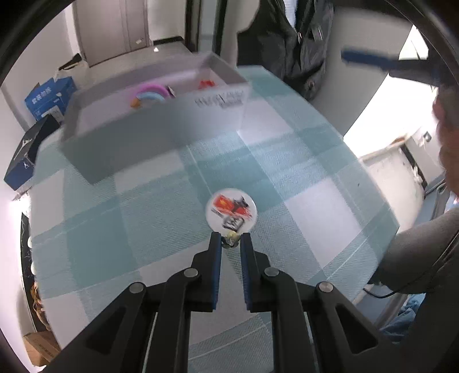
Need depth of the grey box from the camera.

11.1 centimeters

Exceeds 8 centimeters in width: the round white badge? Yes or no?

no

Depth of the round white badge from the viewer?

14.4 centimeters

